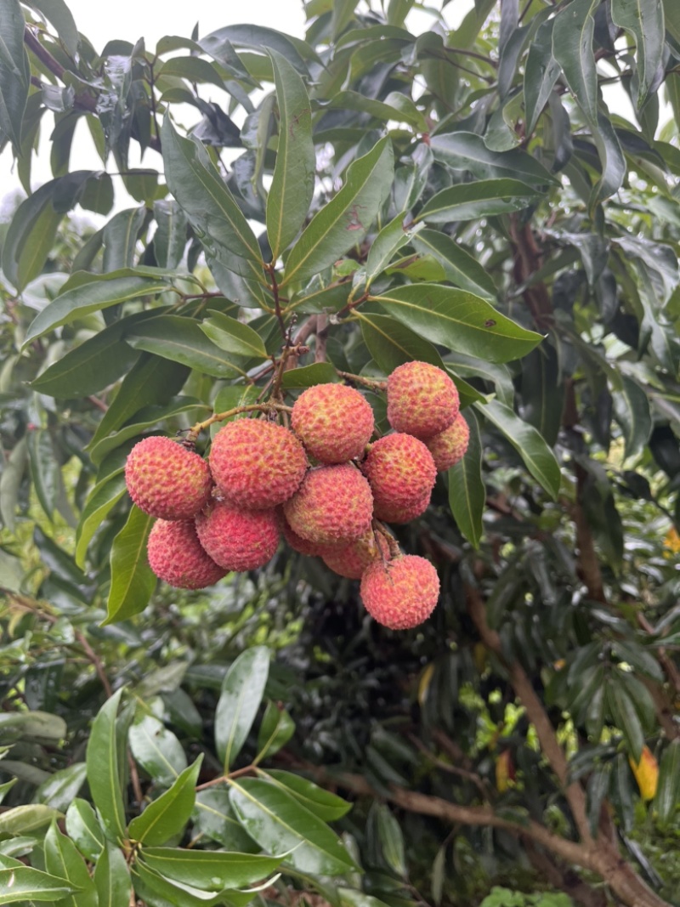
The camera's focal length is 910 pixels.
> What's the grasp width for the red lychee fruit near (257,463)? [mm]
Close to 34 millimetres.
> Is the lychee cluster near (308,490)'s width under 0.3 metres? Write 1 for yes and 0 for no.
1
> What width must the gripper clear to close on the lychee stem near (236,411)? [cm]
The lychee stem near (236,411): about 0.3 centimetres.
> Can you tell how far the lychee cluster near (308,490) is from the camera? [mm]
It's 359 millimetres away.
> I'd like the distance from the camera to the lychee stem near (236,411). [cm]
About 36.2 centimetres from the camera.
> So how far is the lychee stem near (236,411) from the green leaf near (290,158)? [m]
I'd say 0.100 metres.
